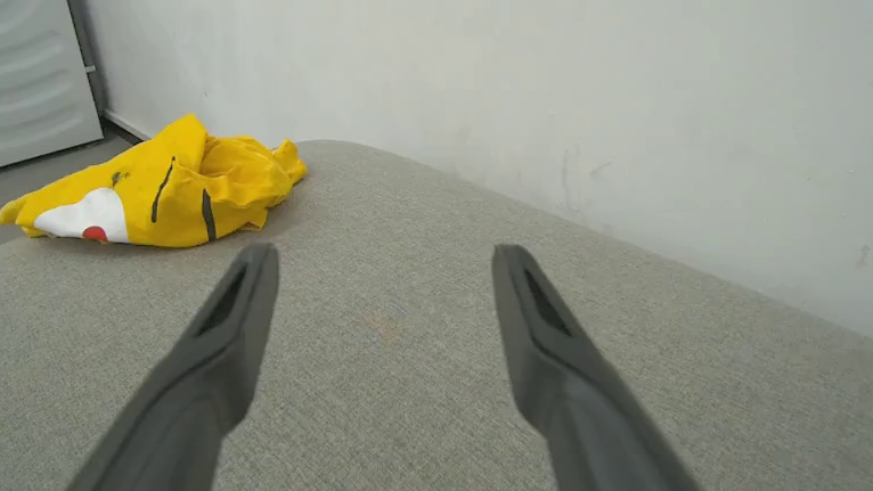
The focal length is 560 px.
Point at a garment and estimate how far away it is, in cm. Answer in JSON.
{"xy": [190, 186], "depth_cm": 40.3}
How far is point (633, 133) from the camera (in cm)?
53.9
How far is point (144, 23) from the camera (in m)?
1.305
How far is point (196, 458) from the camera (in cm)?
7.4
